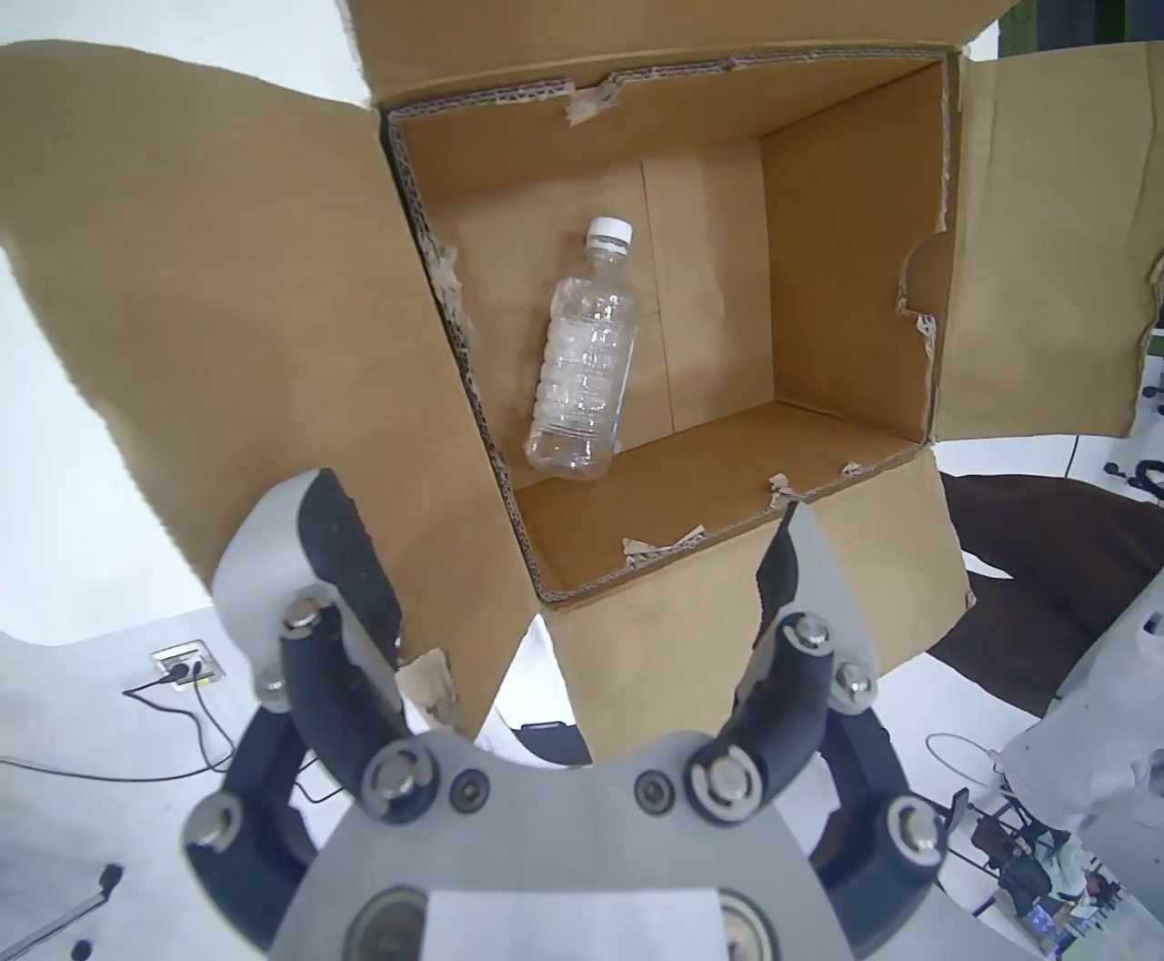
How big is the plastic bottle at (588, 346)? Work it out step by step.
True size ≈ 18.3 cm
Edges: (565, 476), (611, 218)
Size in pixels = √((611 - 565)² + (476 - 218)²) = 262 px
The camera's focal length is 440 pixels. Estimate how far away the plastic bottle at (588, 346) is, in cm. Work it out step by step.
Depth = focal length × true size / size in pixels = 440 × 18.3 / 262 = 30.7 cm
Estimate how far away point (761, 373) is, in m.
0.42
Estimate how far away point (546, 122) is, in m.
0.19
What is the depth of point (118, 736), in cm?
94.1
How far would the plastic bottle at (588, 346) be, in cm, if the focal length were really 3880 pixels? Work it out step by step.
Depth = focal length × true size / size in pixels = 3880 × 18.3 / 262 = 271.0 cm
